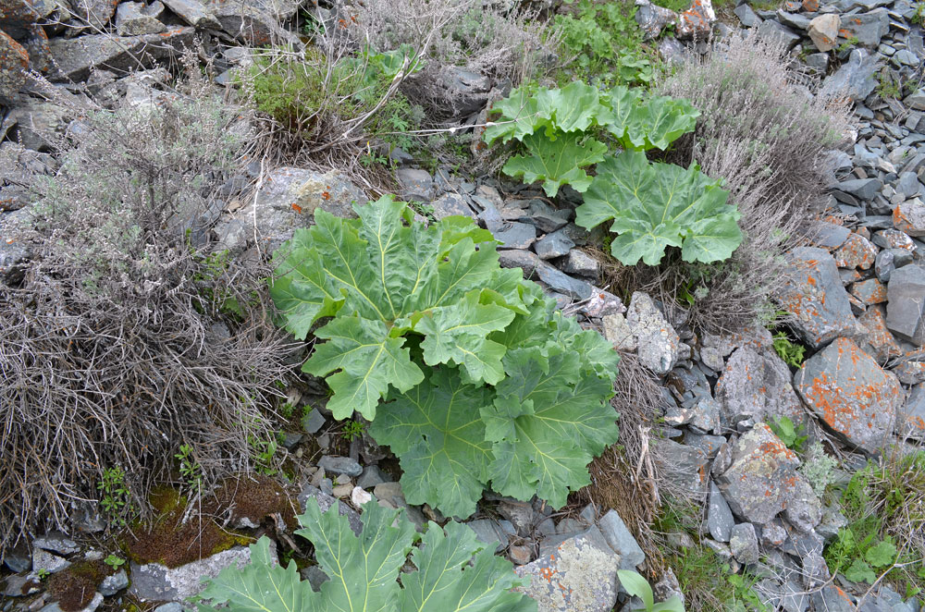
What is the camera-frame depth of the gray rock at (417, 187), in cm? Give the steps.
Edges: (398, 184), (433, 184)
True size across the line of sight ≈ 23.9 cm
Apparent size = 433 − 398 = 35 px
Focal length ≈ 610 px
Distance = focal length × true size / apparent size = 610 × 23.9 / 35 = 416.5 cm
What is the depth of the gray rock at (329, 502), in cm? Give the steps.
Edges: (297, 496), (362, 523)
True size across the line of sight ≈ 31.4 cm
Apparent size = √((362 − 297)² + (523 − 496)²) = 70 px
Distance = focal length × true size / apparent size = 610 × 31.4 / 70 = 273.6 cm
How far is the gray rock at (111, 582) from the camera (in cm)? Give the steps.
Edges: (98, 591), (127, 575)
True size across the line of sight ≈ 12.5 cm
Apparent size = √((127 − 98)² + (591 − 575)²) = 33 px
Distance = focal length × true size / apparent size = 610 × 12.5 / 33 = 231.1 cm
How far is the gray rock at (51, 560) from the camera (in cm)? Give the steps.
Edges: (33, 550), (70, 564)
True size across the line of sight ≈ 14.7 cm
Apparent size = √((70 − 33)² + (564 − 550)²) = 40 px
Distance = focal length × true size / apparent size = 610 × 14.7 / 40 = 224.2 cm
